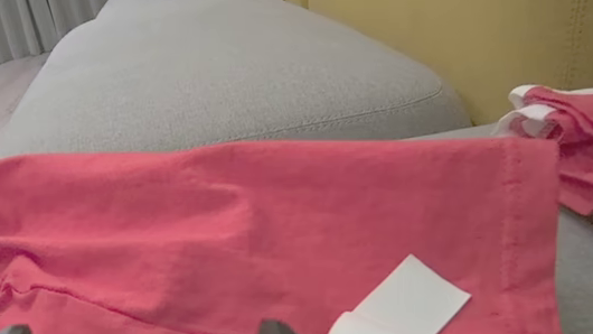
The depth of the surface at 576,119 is 29.1 cm.
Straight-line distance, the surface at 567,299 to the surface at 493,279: 4.0 cm.
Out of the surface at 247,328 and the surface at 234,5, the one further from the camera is the surface at 234,5.
